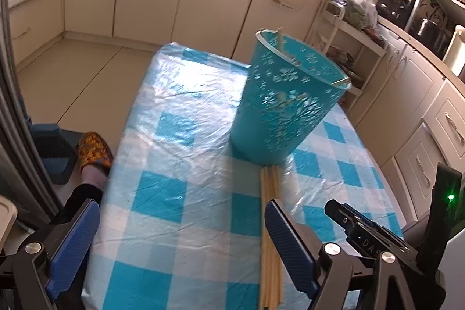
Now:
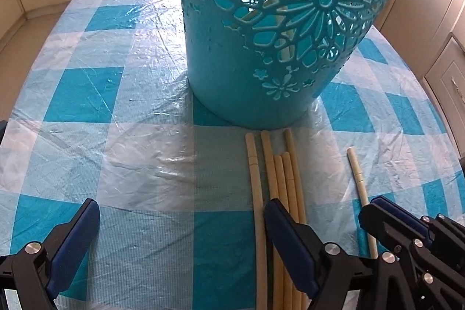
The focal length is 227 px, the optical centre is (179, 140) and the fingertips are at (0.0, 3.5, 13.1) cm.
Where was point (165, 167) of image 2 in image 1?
[220, 172]
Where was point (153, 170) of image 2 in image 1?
[214, 172]
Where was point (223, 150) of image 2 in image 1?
[246, 170]
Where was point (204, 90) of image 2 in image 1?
[239, 142]
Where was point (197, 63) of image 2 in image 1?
[238, 129]
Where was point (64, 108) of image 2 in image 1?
[166, 133]
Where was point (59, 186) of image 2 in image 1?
[167, 170]
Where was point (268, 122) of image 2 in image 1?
[266, 161]
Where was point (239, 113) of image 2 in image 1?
[254, 155]
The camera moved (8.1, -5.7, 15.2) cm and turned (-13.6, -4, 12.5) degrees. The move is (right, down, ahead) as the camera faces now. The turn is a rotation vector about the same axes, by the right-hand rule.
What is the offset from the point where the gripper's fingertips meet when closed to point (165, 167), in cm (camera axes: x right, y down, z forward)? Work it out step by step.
In image 1: (220, 172)
Lens distortion: small
Without the rotation = (220, 172) rotated by (13.6, 4, -12.5) degrees = (237, 107)
Shift in x = 237 - 165 = 72 px
Pixels from centre = 237 - 179 = 58 px
Depth = (focal length × move right - pixels from centre × move ahead) / shift = (227 × 8.1 - 58 × 15.2) / 72 = (1838.7 - 881.6) / 72 = 957.1 / 72 = 13.3 cm
Right of the camera = (x - centre x) × depth / focal length = (165 - 179) × 13.3 / 227 = -0.8 cm
Down from the camera = (y - centre y) × depth / focal length = (167 - 140) × 13.3 / 227 = 1.6 cm
From the fingertips = (right, down, depth) - fingertips = (-0.8, 1.6, 13.3) - (0.0, 3.5, 13.1) = (-0.8, -1.9, 0.2) cm
Between the fingers? maybe
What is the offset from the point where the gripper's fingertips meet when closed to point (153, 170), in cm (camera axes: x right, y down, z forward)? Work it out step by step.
In image 1: (214, 172)
Lens distortion: small
Without the rotation = (214, 172) rotated by (13.6, 4, -12.5) degrees = (231, 108)
Shift in x = 231 - 153 = 78 px
Pixels from centre = 231 - 179 = 52 px
Depth = (focal length × move right - pixels from centre × move ahead) / shift = (227 × 8.1 - 52 × 15.2) / 78 = (1838.7 - 790.4) / 78 = 1048.3 / 78 = 13.4 cm
Right of the camera = (x - centre x) × depth / focal length = (153 - 179) × 13.4 / 227 = -1.5 cm
Down from the camera = (y - centre y) × depth / focal length = (170 - 140) × 13.4 / 227 = 1.8 cm
From the fingertips = (right, down, depth) - fingertips = (-1.5, 1.8, 13.4) - (0.0, 3.5, 13.1) = (-1.5, -1.7, 0.3) cm
Between the fingers? maybe
